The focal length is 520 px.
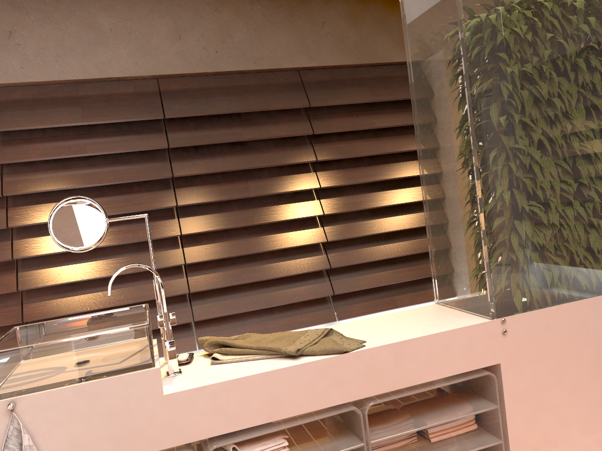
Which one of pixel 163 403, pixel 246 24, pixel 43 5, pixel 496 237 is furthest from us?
pixel 246 24

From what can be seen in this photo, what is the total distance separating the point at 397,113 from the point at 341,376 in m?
2.66

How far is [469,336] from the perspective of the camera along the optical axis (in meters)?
1.72

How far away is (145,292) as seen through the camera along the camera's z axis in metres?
3.32

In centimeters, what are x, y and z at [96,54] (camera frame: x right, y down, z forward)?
(-128, -107, 326)

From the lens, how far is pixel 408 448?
1.80m

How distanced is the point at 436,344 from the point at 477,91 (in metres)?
0.84

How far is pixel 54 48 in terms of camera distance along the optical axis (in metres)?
3.19

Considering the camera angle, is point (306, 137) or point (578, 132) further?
point (306, 137)

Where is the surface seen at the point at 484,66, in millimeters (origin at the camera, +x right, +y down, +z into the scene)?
(604, -524, 1718)

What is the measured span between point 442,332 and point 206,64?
2.51 m

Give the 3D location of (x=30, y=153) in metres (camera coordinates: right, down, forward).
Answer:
(-1.61, -0.43, 3.11)

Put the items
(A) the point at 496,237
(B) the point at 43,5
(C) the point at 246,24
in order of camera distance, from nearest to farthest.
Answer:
(A) the point at 496,237 → (B) the point at 43,5 → (C) the point at 246,24

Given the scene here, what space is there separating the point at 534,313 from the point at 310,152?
214 centimetres

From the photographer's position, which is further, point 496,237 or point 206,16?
point 206,16

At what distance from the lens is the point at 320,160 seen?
363 cm

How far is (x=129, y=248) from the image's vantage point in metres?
3.34

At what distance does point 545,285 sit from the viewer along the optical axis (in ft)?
5.92

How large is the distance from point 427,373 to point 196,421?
2.42ft

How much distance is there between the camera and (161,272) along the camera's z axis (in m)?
3.40

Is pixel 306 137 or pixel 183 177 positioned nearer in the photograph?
pixel 183 177

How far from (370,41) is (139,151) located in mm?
1830

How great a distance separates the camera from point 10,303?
313 centimetres
